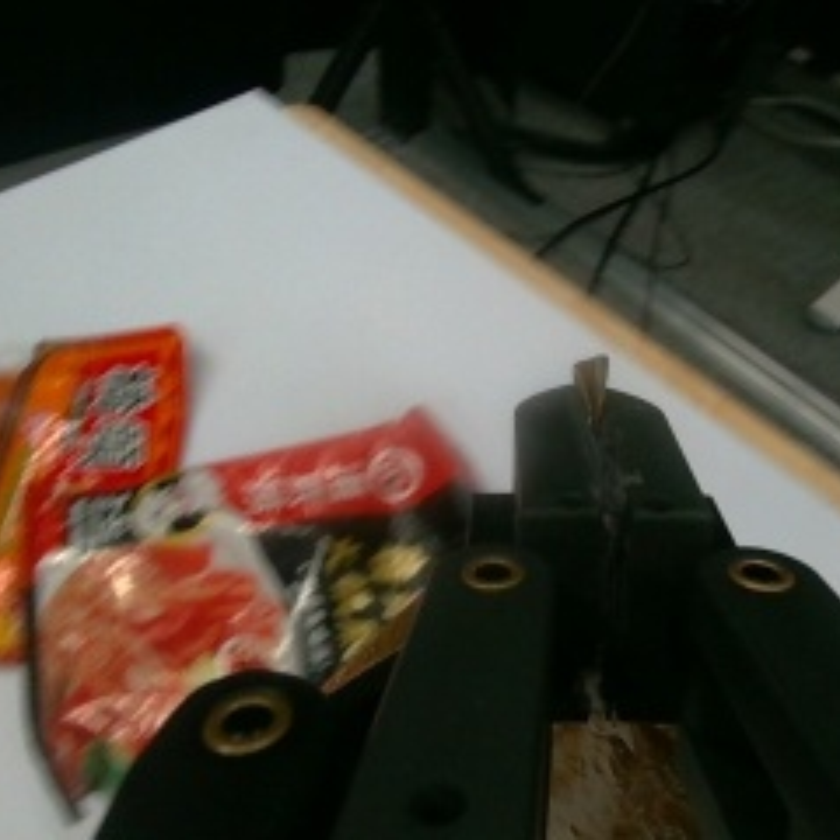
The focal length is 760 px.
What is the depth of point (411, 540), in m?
0.374
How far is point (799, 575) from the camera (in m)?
0.073
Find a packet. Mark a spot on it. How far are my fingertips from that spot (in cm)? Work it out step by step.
Where the fingertips would meet: at (565, 463), depth ≈ 11.2 cm
Packet: at (257, 568), depth ≈ 34.5 cm
Forward = object depth − fingertip depth = 34.5 − 11.2 = 23.3 cm
Right of the fingertips ≈ -12.2 cm
Down from the fingertips ≈ 6.1 cm
Total distance = √(forward² + right² + down²) = √(23.3² + (-12.2)² + 6.1²) = 27.0 cm
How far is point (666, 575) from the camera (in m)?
0.080
